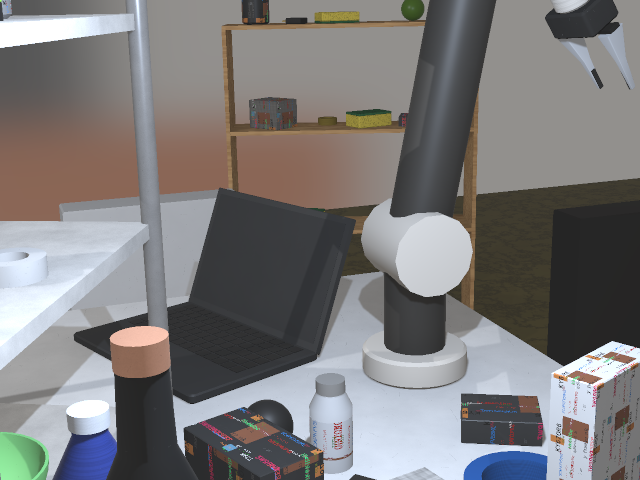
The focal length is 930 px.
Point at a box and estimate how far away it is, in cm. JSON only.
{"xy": [501, 420], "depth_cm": 98.7}
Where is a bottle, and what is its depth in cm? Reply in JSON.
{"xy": [332, 423], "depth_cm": 92.5}
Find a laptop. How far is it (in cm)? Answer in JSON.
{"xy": [249, 296], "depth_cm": 134.2}
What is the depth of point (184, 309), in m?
1.402
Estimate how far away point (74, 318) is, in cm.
141.2
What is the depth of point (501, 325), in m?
3.587
